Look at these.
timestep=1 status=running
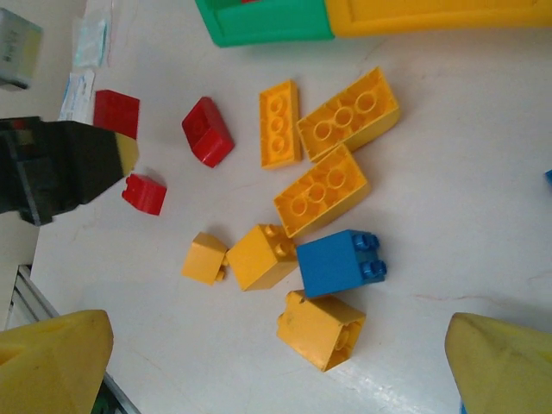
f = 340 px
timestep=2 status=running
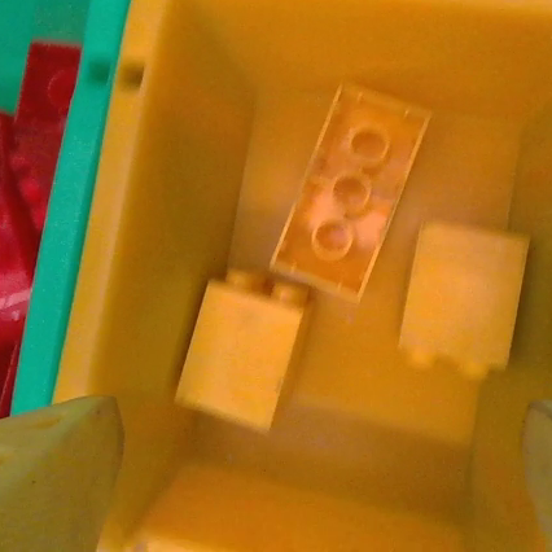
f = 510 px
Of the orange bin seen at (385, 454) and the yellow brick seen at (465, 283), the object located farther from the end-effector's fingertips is the orange bin.
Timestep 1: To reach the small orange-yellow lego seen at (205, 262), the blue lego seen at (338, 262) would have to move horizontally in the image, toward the left.
